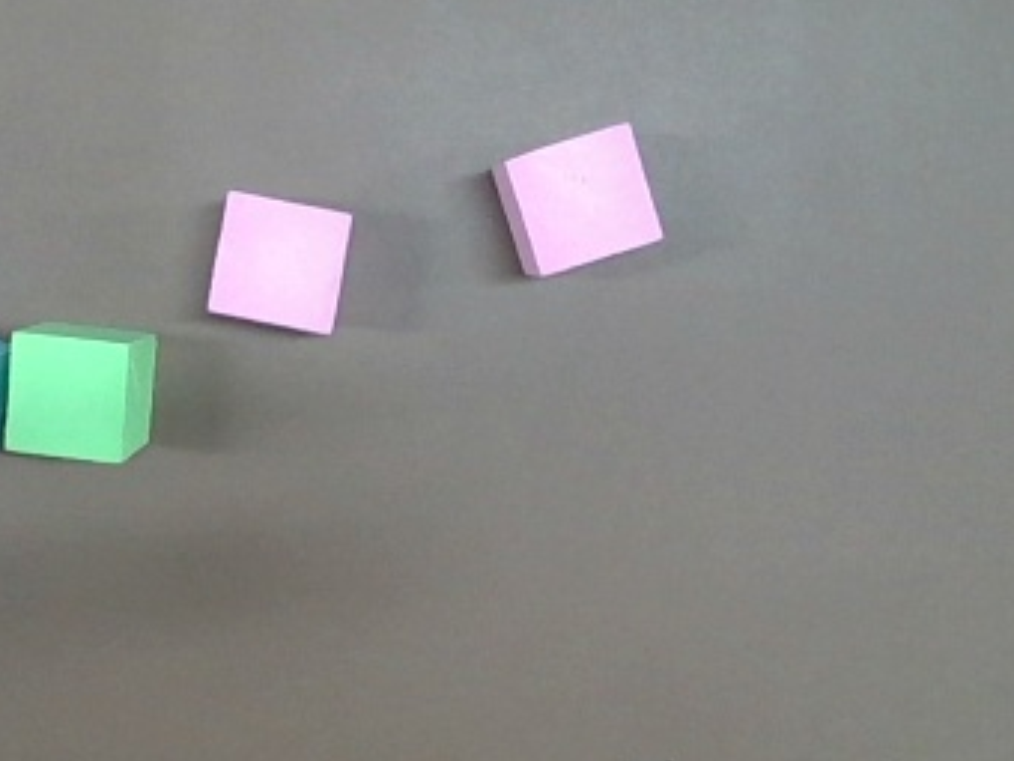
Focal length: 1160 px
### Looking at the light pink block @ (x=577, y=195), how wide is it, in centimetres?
About 6.7 cm.

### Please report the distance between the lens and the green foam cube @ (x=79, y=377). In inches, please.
About 22.2 in.

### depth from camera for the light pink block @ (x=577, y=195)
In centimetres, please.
About 55.6 cm.

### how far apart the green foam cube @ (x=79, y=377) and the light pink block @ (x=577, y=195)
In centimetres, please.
About 25.7 cm.

